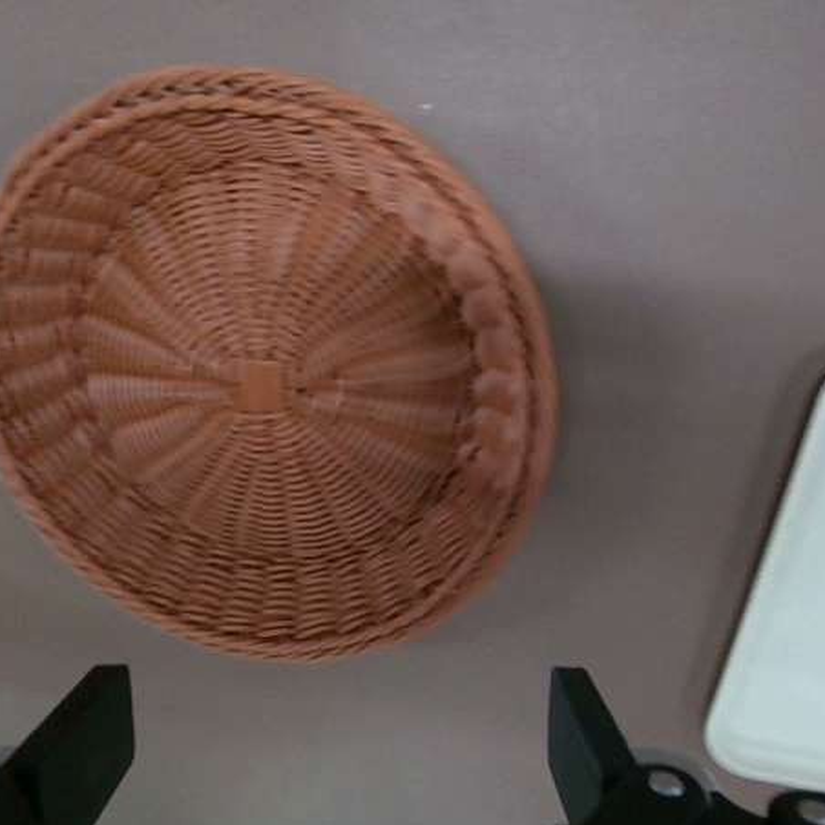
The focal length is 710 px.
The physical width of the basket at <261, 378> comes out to 28.5 centimeters.
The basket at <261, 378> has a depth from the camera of 37.2 centimeters.
